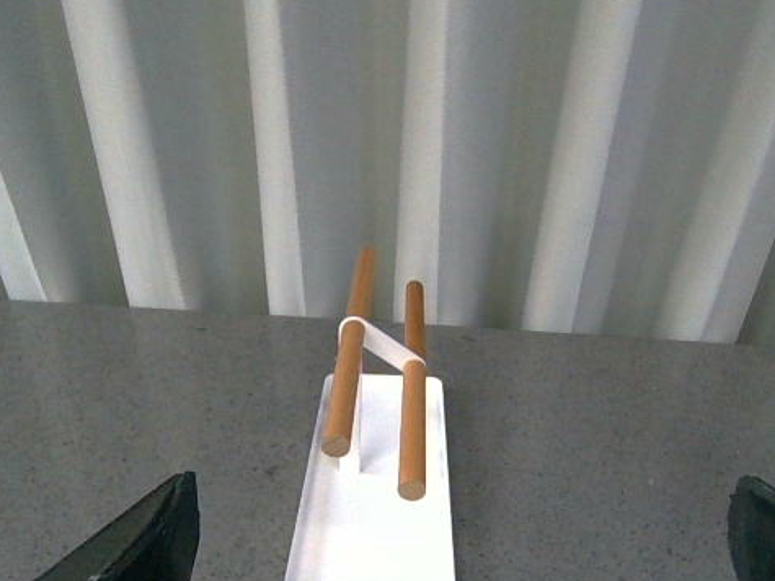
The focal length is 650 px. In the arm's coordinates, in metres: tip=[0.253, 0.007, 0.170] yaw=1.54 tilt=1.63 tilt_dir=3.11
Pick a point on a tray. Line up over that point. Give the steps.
Tray: at (366, 552)
Going straight down, the gripper lands: below the image
Offset right in the image ≈ -0.023 m
Offset up in the image ≈ 0.249 m
Image right, in the arm's axes = (cos(yaw), sin(yaw)) = (cos(1.54), sin(1.54)) = (0.031, 1.000)
Image up, in the arm's axes = (-sin(yaw), cos(yaw)) = (-1.000, 0.031)
Move = offset right × image right + offset up × image up = -0.023 × (0.031, 1.000) + 0.249 × (-1.000, 0.031) = (-0.250, -0.015) m
Goal = tip + move = (0.253, 0.007) + (-0.250, -0.015) = (0.003, -0.008) m
Distance to move = √((-0.250)² + (-0.015)²) = 0.250 m
Lined up before the move (within 0.02 m)? 0.250 ≥ 0.02, so no
